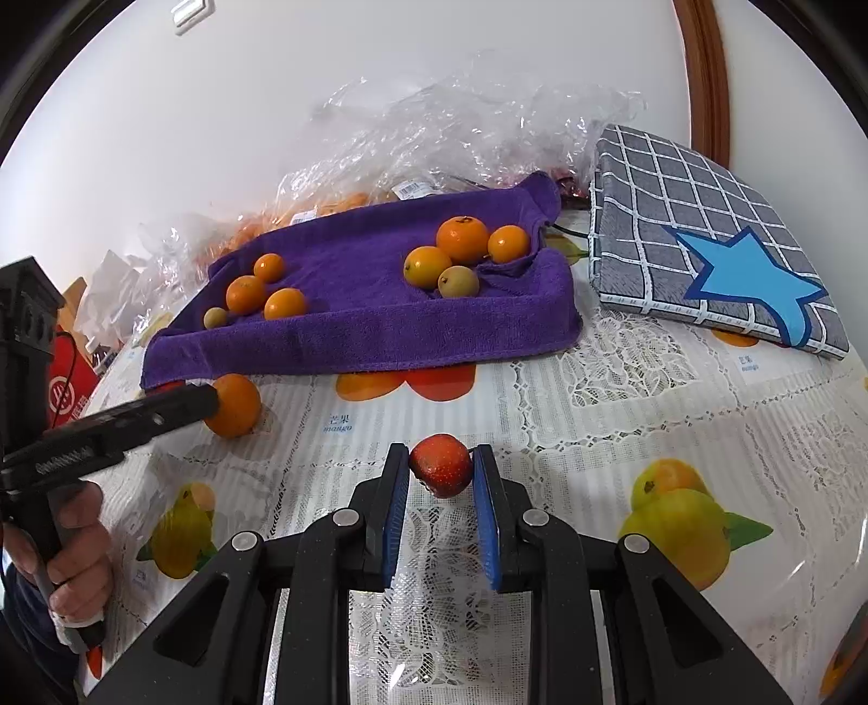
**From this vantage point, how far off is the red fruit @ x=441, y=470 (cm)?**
From where the picture was taken, the red fruit @ x=441, y=470 is about 11.0 centimeters away.

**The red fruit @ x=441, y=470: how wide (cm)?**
The red fruit @ x=441, y=470 measures 2.3 centimeters across.

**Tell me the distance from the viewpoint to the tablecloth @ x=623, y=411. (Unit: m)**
The camera is separated from the tablecloth @ x=623, y=411 by 0.145 meters.

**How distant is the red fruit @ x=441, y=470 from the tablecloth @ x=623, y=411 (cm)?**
Going straight from the tablecloth @ x=623, y=411 to the red fruit @ x=441, y=470 covers 9.6 centimeters.

